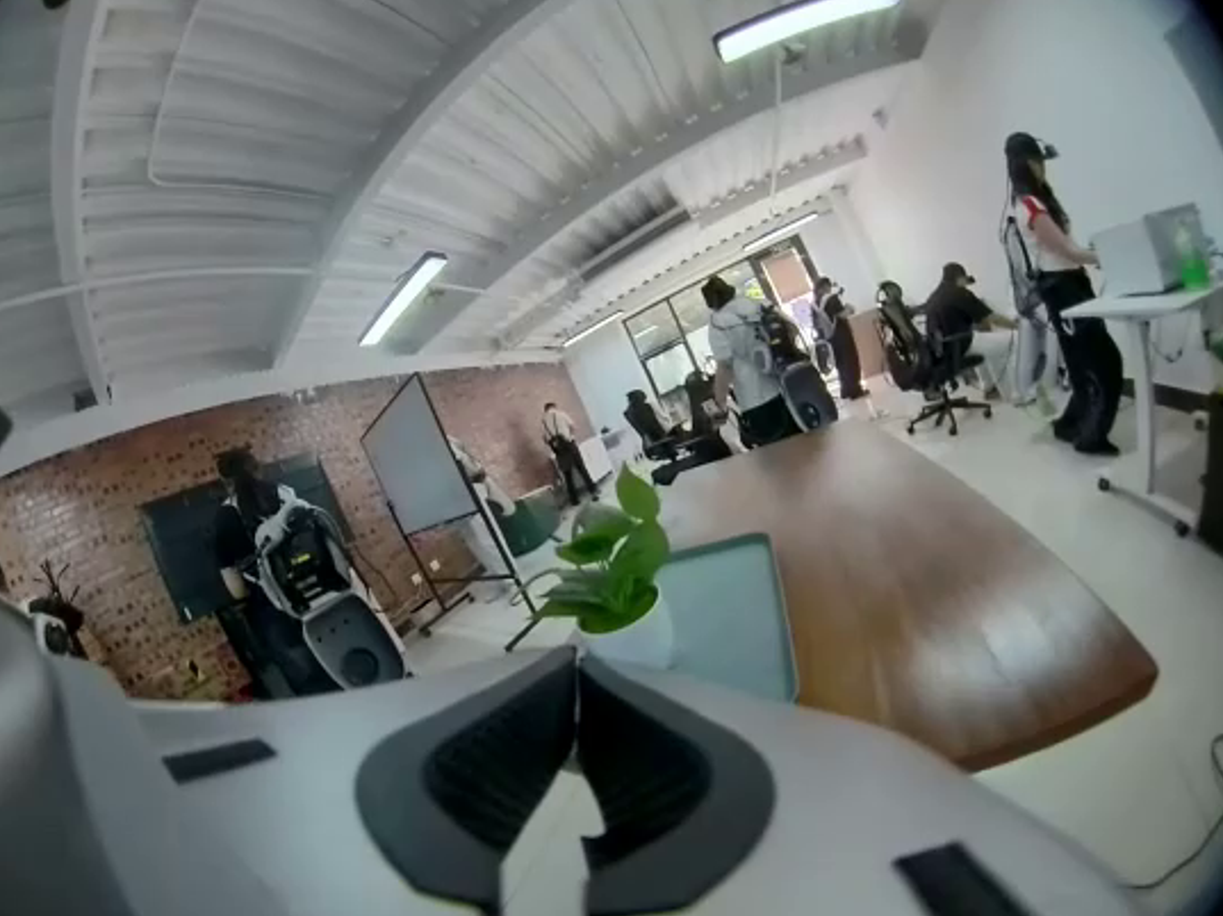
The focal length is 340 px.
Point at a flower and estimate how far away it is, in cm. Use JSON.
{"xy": [618, 559], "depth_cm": 30.5}
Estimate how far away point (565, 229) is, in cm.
275.0
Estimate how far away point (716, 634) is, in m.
0.359
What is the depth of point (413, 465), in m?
2.228
